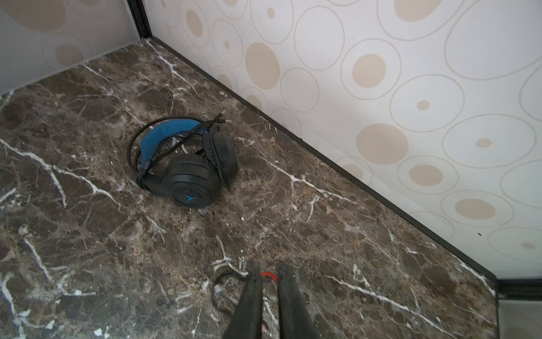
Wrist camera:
If you faced the camera, which of your ears, left or right, would be farther from the blue inner headband? Answer: left
If the robot kept only the right half of the image, would the blue inner headband still be visible? Answer: no
Which sideways error, left or right from the camera's view, does the gripper have when the black headphones is the reference? Answer: right
